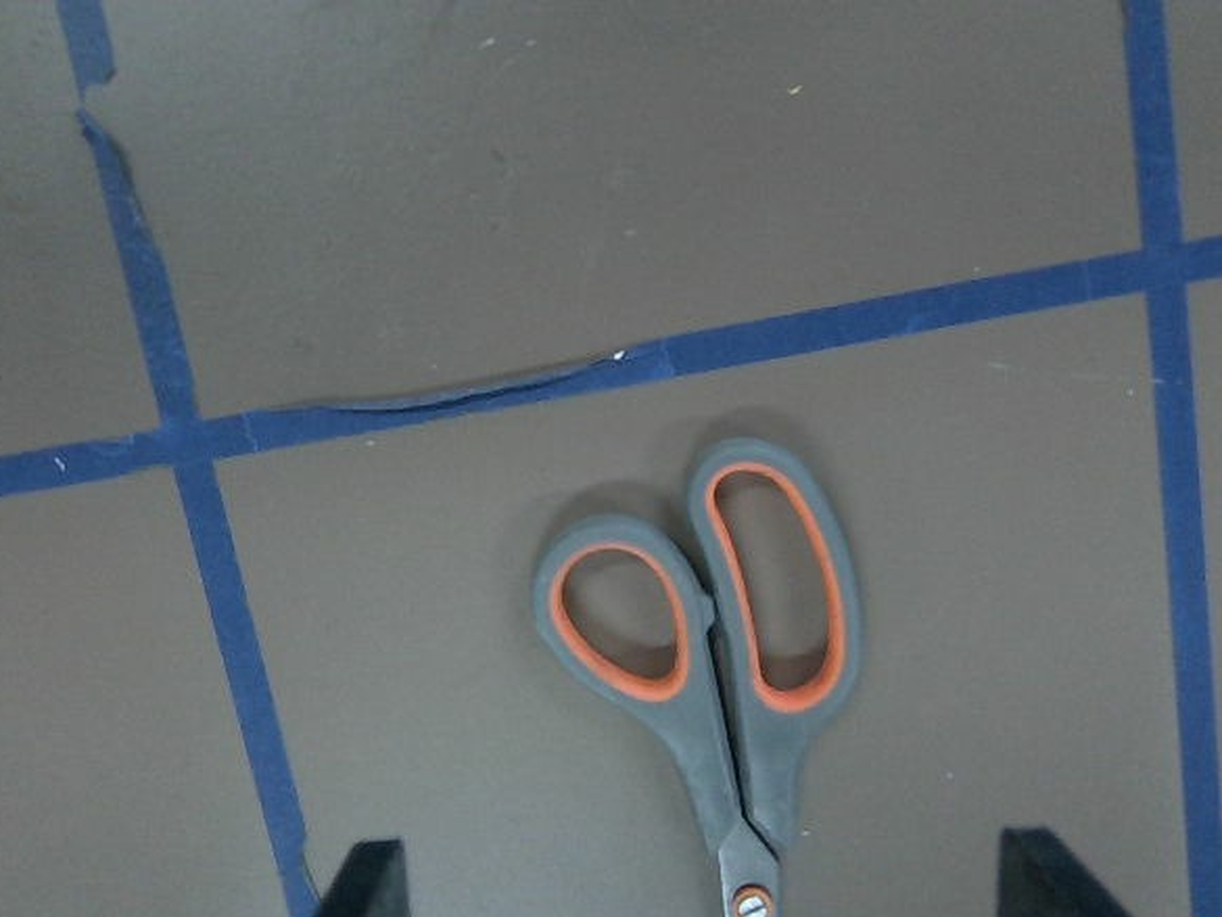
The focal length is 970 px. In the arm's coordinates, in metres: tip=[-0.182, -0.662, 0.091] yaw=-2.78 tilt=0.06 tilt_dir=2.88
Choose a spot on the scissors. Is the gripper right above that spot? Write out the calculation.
Scissors: pixel (730, 732)
Where the gripper would land: (661, 696)
Gap right in the picture ≈ 0.018 m
Gap up in the picture ≈ -0.012 m
Picture right, in the arm's axes = (cos(yaw), sin(yaw)) = (cos(-2.78), sin(-2.78)) = (-0.935, -0.354)
Picture up, in the arm's axes = (-sin(yaw), cos(yaw)) = (0.354, -0.935)
Move = gap right * picture right + gap up * picture up = 0.018 * (-0.935, -0.354) + (-0.012) * (0.354, -0.935) = (-0.021, 0.005) m
New position = tip + move = (-0.182, -0.662) + (-0.021, 0.005) = (-0.203, -0.657) m
Length of the move = sqrt((-0.021)^2 + 0.005^2) = 0.022 m
Lined up (within 0.02 m)? 0.022 >= 0.02, so no
